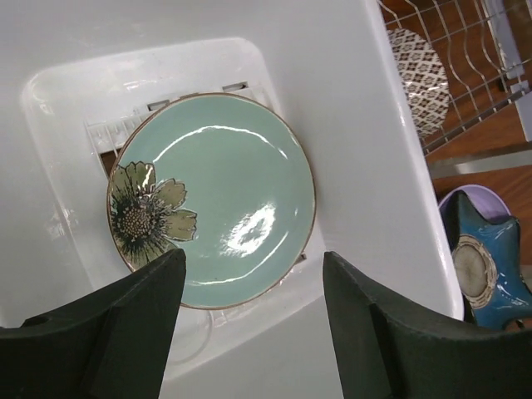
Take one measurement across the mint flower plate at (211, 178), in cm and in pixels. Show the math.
Real size ≈ 19.3 cm
Edges: (128, 141), (298, 255)
Size in pixels = √((298 - 128)² + (255 - 141)²) = 205 px
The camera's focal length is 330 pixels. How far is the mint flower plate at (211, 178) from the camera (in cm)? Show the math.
Depth = focal length × real size / size in pixels = 330 × 19.3 / 205 = 31.1 cm
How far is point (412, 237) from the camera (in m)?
0.258
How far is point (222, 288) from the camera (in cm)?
31.3
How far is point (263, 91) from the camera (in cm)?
34.6
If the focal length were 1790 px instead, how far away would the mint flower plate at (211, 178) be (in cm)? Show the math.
Depth = focal length × real size / size in pixels = 1790 × 19.3 / 205 = 168.5 cm
